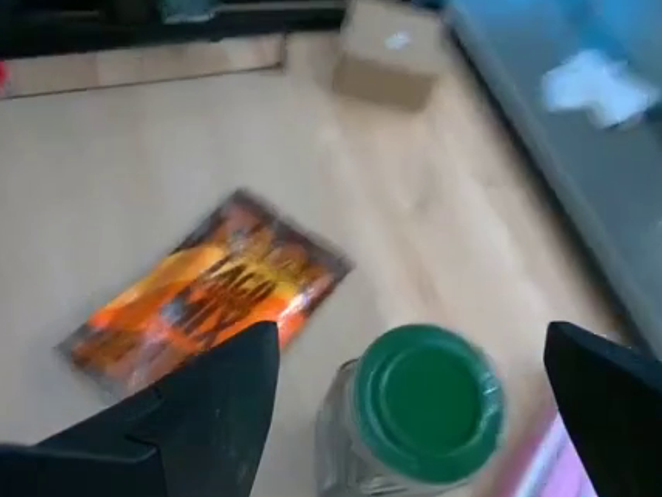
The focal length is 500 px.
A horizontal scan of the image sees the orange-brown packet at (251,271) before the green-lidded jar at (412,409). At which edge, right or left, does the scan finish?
Right

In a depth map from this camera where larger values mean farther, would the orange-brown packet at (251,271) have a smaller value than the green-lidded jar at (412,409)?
No

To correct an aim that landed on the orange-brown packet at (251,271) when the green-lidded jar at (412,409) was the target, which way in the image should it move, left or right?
Right

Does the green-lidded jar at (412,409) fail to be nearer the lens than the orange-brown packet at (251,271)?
No

